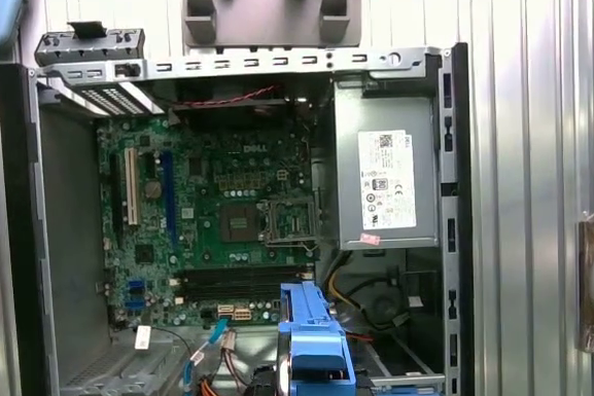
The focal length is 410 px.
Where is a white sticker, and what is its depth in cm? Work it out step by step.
Location: (384, 150)
Edge pixels: (384, 131), (389, 227)
Span in the image = √((389 − 384)² + (227 − 131)²) = 96 px
Real span ≈ 7.6 cm
Distance = focal length × real span / span in the image = 410 × 7.6 / 96 = 32.5 cm
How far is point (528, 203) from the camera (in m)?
0.48
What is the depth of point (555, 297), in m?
0.48
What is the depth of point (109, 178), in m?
0.46
